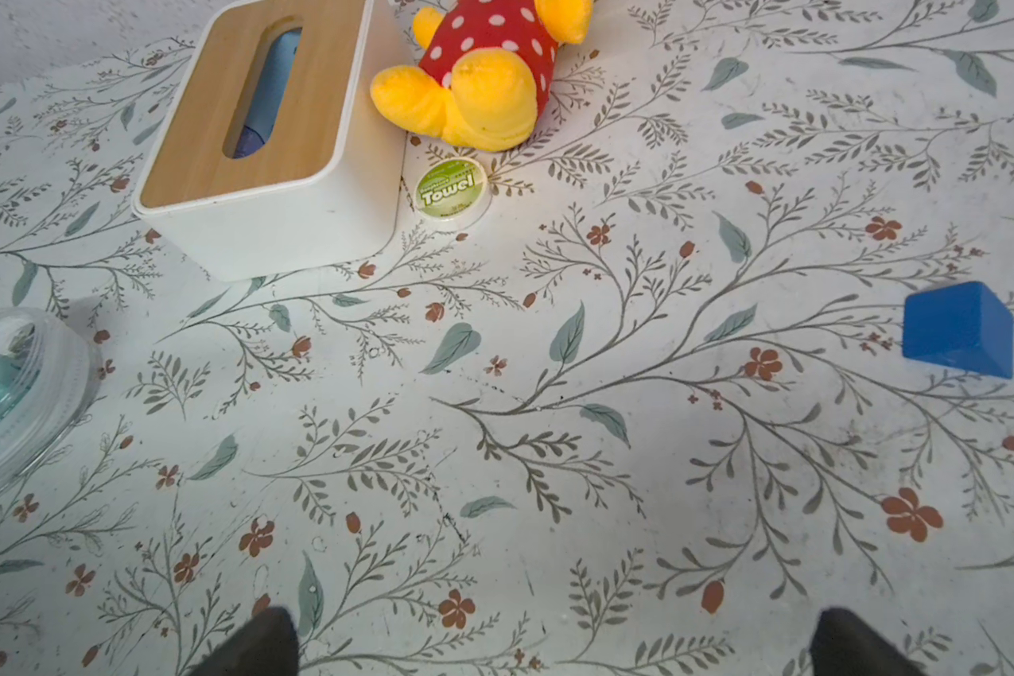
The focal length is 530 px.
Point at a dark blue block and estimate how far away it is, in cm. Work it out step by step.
Position in the image: (958, 328)
Endpoints: (957, 284), (957, 369)
Span in pixels = 369 - 284 = 85 px
Actual span: about 3.4 cm
Depth = focal length * actual span / span in pixels = 530 * 3.4 / 85 = 21.2 cm
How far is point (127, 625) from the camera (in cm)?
24.5
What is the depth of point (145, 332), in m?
0.328
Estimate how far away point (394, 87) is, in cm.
29.0
